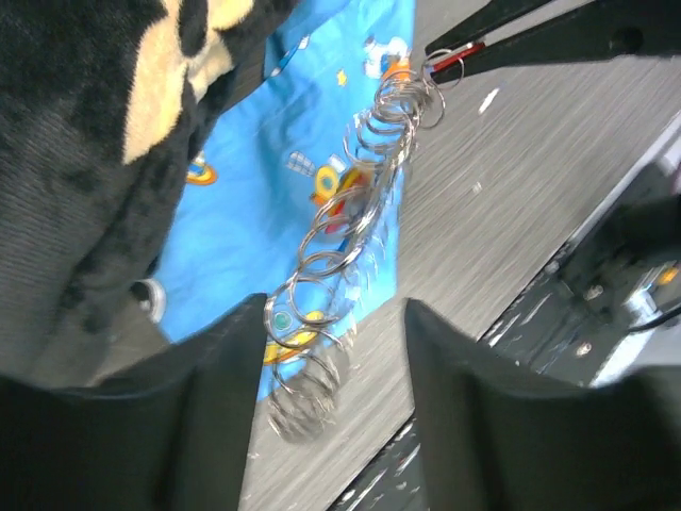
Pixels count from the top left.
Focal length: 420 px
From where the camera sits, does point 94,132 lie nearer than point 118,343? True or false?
True
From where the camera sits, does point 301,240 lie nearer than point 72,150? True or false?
False
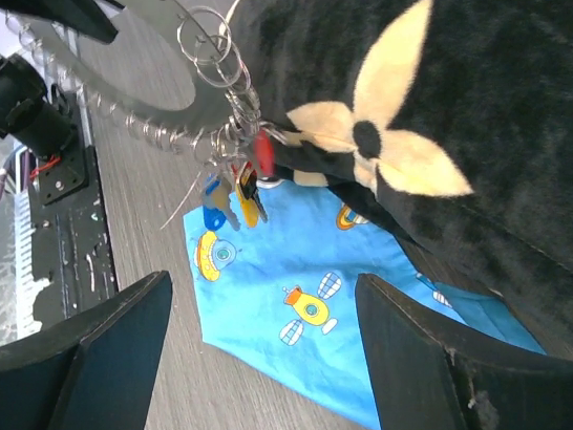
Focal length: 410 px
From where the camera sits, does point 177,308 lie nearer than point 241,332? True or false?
False
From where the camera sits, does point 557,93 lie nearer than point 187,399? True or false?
True
